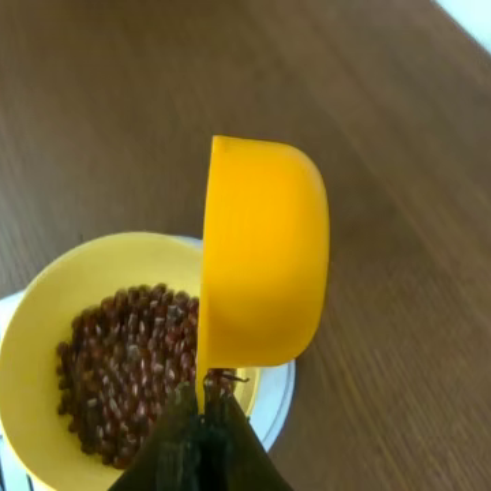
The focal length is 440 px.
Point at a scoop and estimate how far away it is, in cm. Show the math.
Position in the image: (268, 213)
Endpoints: (259, 365), (272, 142)
Span in the image = √((272 - 259)² + (365 - 142)²) = 223 px
True span ≈ 5.8 cm
Distance = focal length · true span / span in the image = 440 · 5.8 / 223 = 11.4 cm
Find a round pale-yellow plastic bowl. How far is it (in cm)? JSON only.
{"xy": [124, 259], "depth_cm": 23.4}
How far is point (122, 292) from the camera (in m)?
0.25
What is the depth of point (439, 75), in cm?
36.1
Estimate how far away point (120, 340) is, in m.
0.24
